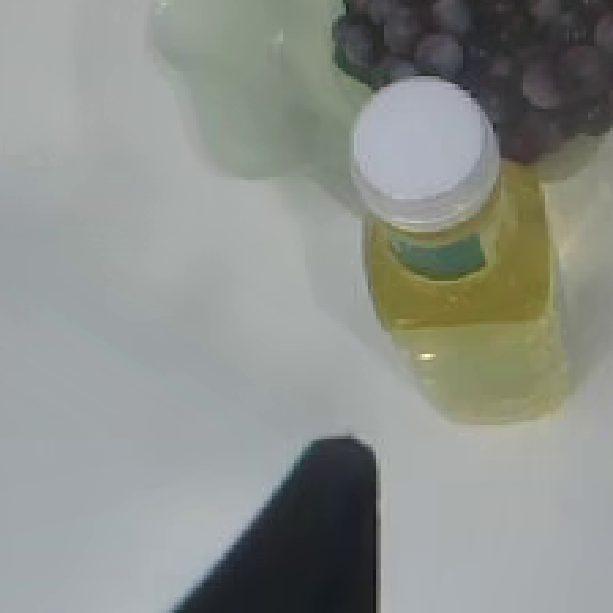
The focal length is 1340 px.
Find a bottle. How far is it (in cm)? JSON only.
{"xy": [459, 241], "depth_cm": 38.9}
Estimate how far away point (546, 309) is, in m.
0.435
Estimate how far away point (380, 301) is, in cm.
43.0
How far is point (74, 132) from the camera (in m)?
0.624
